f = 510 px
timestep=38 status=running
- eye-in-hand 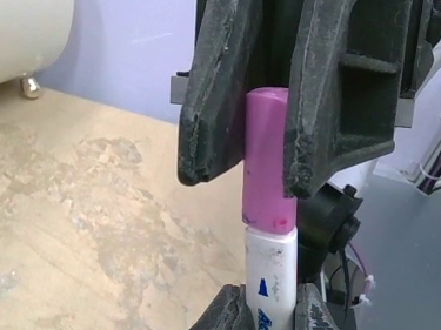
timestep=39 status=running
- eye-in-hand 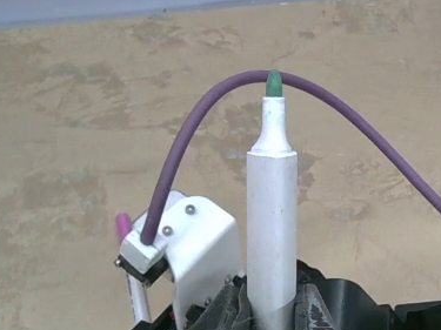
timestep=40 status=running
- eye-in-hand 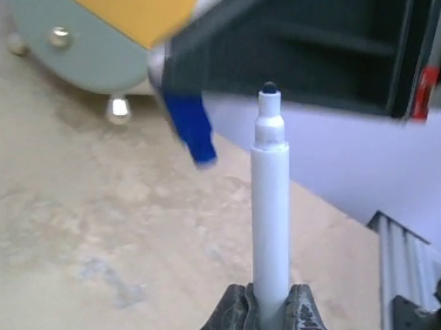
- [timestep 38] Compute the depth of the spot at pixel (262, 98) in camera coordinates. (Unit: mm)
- About 100 mm.
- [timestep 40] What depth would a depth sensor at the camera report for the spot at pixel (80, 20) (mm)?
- Looks like 558 mm.
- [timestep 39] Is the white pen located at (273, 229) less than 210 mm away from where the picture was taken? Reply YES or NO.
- YES.
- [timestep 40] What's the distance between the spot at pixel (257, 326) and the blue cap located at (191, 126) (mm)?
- Best guess: 77 mm.
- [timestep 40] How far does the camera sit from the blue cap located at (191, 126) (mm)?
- Estimated at 171 mm.
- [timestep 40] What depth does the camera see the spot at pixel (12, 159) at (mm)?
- 482 mm.
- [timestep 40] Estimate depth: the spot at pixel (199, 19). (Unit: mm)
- About 170 mm.
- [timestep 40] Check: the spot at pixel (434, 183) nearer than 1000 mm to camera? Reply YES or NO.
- YES.
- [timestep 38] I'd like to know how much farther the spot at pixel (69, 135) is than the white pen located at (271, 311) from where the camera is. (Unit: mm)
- The gap is 599 mm.
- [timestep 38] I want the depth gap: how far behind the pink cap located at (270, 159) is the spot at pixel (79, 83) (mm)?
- 736 mm farther.
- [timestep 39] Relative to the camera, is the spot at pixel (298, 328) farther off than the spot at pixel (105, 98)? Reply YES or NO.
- NO.
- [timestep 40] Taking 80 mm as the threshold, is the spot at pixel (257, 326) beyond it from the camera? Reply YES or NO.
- YES.
